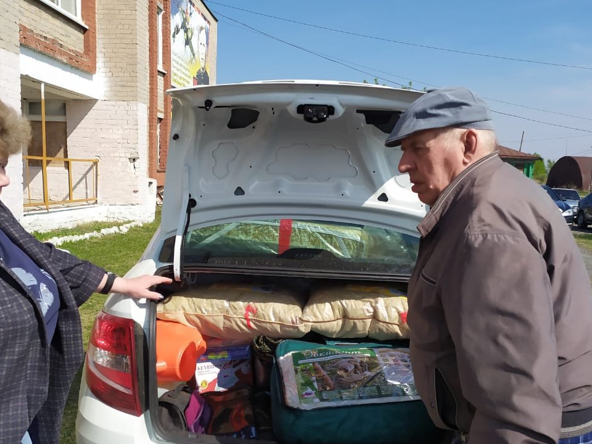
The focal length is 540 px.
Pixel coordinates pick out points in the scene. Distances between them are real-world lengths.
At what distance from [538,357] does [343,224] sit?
1.63m

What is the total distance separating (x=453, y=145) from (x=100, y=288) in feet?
4.82

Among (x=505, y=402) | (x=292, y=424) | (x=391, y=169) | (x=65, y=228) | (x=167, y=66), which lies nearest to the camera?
(x=505, y=402)

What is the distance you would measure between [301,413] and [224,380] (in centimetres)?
73

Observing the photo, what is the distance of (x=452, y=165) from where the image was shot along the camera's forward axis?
1499 mm

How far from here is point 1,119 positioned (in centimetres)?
156

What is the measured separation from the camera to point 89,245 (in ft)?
33.0

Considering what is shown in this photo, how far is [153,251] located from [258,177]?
66cm

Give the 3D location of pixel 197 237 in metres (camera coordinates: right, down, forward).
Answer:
(-0.53, 0.08, 2.90)

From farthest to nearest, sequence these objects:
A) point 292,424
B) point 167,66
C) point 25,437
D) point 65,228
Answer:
point 167,66
point 65,228
point 292,424
point 25,437

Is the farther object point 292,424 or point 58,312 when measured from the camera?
point 292,424

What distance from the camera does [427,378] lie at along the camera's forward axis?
61.3 inches

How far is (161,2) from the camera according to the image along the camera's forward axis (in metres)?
17.8

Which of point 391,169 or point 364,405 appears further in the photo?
point 391,169

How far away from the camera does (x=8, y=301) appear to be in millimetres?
1497

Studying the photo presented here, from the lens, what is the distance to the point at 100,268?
7.22ft

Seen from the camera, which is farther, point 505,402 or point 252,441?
point 252,441

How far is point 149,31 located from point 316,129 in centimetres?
1517

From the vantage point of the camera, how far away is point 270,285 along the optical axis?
9.84ft

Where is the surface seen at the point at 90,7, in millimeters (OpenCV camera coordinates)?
(-4736, -4925, 12511)

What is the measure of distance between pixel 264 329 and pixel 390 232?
3.16 ft

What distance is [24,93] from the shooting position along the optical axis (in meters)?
12.2

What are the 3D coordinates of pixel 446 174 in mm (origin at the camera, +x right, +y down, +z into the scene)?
(414, -129, 1512)
